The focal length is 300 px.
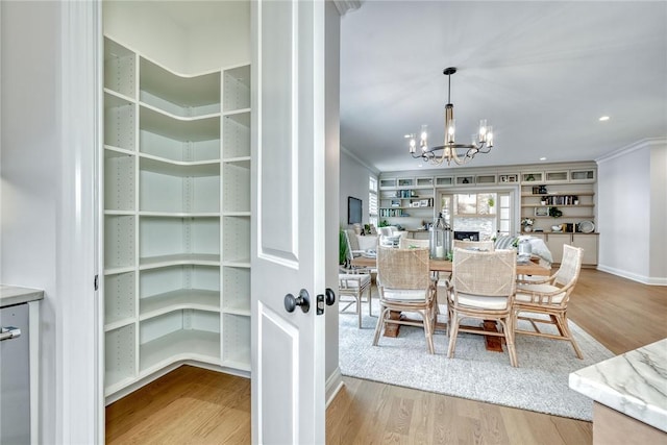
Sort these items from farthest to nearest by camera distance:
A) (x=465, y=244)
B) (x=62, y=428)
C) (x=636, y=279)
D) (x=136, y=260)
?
(x=636, y=279)
(x=465, y=244)
(x=136, y=260)
(x=62, y=428)

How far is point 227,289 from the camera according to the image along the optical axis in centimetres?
209

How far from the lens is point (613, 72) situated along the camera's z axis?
3.18 m

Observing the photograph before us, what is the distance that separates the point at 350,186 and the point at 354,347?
15.1 feet

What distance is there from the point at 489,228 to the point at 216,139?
8.41 m

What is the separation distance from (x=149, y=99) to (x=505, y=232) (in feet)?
29.4

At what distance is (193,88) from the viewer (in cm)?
214

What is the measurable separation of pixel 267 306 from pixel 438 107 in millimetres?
4024

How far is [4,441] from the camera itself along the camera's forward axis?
1.14 meters

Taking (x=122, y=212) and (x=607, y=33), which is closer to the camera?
(x=122, y=212)

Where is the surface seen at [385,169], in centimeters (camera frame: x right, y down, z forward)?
(155, -160, 908)

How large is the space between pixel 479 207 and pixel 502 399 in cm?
774

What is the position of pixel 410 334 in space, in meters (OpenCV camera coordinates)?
(0.78, 1.14, 3.08)

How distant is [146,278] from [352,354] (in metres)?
1.74

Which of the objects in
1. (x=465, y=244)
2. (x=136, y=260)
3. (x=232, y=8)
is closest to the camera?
(x=136, y=260)

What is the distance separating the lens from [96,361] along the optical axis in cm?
129

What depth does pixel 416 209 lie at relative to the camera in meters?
9.42

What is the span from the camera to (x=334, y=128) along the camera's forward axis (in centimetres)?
205

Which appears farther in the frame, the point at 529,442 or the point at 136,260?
the point at 136,260

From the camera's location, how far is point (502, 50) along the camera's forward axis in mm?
2773

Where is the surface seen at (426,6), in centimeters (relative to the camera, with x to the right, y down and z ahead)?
(68, -158, 221)

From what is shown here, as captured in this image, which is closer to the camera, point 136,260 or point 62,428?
point 62,428

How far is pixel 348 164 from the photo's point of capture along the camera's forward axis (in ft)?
22.4
